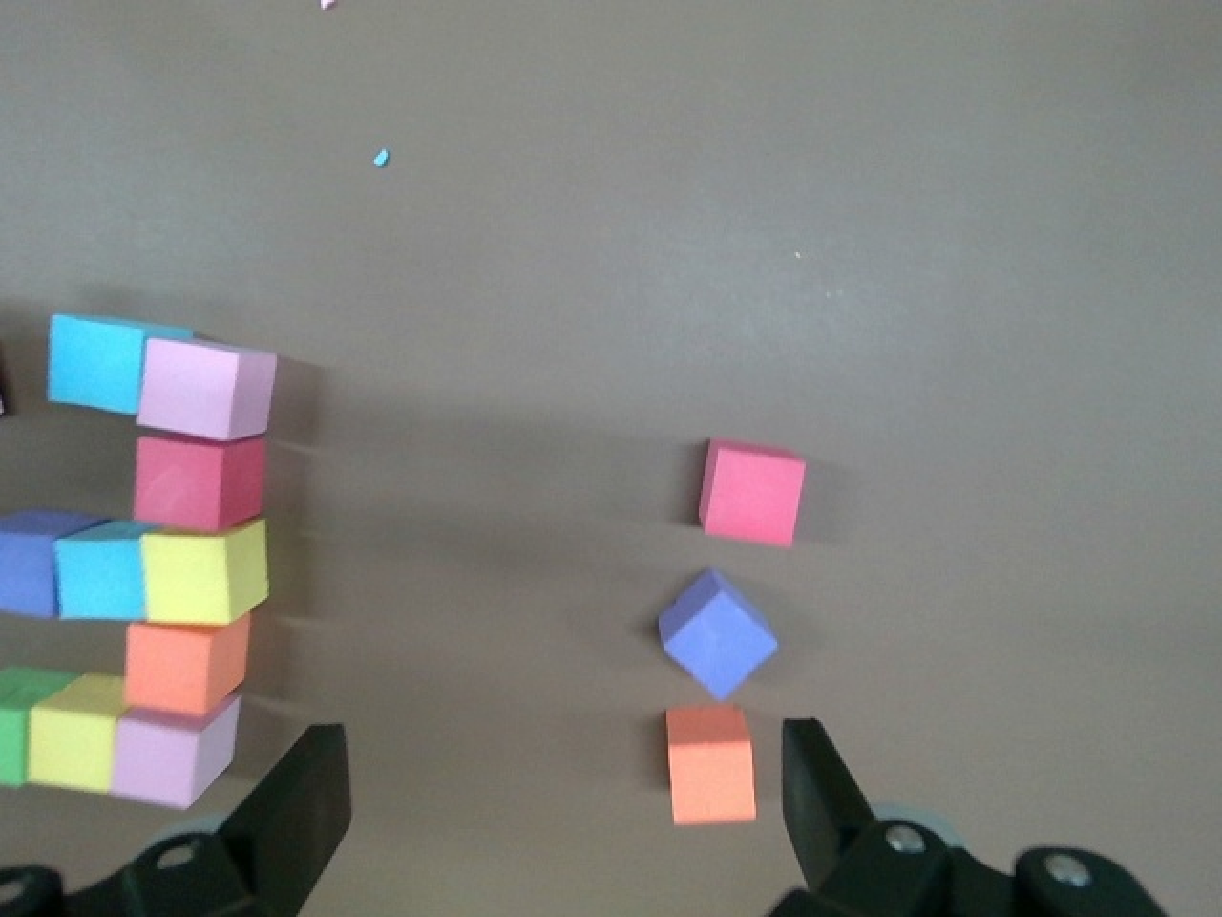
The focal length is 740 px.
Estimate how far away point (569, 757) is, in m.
0.592
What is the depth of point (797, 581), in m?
0.565
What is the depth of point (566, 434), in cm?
55.2
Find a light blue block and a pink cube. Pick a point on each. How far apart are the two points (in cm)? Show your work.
Light blue block: at (96, 367), depth ~ 49.1 cm
Pink cube: at (201, 486), depth ~ 49.8 cm
Offset in the image plane ~ 10.4 cm
Depth offset = 49.8 - 49.1 = 0.7 cm
Total distance = sqrt(offset in the image plane**2 + depth offset**2) = sqrt(10.4**2 + 0.7**2) = 10.4 cm
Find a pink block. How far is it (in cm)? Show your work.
Location: (753, 482)
Opposite edges: (743, 540), (759, 446)
Span in the image = sqrt((759 - 743)**2 + (540 - 446)**2) = 95 px
Real span ~ 6.5 cm
Distance from the camera = focal length * real span / span in the image = 740 * 6.5 / 95 = 50.6 cm
